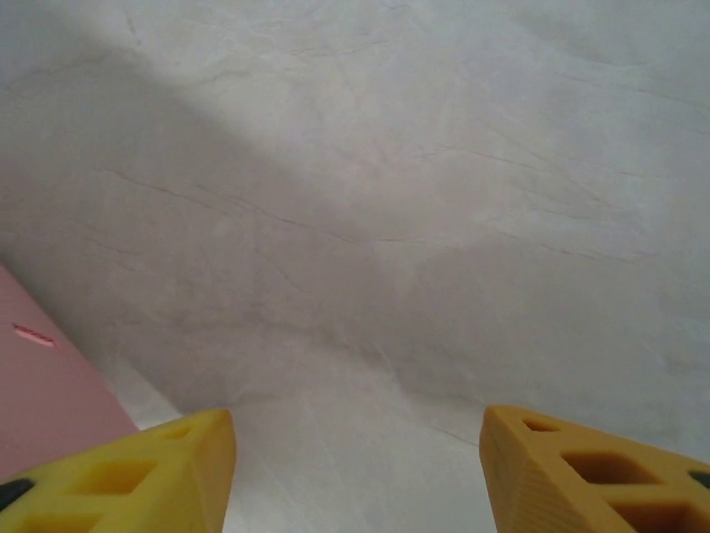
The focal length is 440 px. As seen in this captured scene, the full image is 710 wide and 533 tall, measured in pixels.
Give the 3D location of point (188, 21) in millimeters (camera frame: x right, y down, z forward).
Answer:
(-77, -117, 205)

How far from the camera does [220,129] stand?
0.628 feet

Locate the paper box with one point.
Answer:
(44, 405)

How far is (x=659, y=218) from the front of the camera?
0.514ft

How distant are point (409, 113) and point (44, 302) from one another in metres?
0.176

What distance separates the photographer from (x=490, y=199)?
6.58 inches

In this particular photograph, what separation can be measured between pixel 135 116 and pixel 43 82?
0.057 m

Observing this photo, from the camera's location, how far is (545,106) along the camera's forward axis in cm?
17.1

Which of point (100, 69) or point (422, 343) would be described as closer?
point (422, 343)

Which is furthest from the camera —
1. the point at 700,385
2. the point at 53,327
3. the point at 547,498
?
the point at 53,327

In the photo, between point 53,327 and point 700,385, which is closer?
point 700,385

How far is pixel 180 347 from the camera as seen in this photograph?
175 mm

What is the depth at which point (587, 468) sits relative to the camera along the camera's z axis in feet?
0.234

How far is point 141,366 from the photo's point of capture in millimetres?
176

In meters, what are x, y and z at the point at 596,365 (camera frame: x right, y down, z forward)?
(0.086, 0.034, 0.151)

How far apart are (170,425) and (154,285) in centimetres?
11.2

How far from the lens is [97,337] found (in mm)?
181

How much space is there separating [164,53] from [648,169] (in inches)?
8.37
